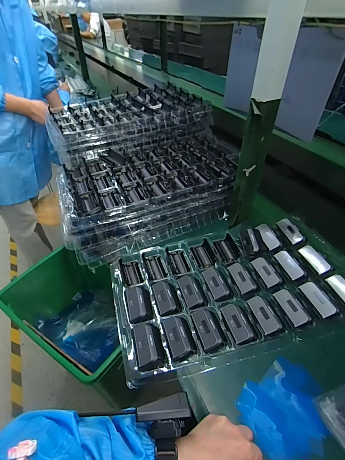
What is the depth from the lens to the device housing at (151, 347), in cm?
44.2
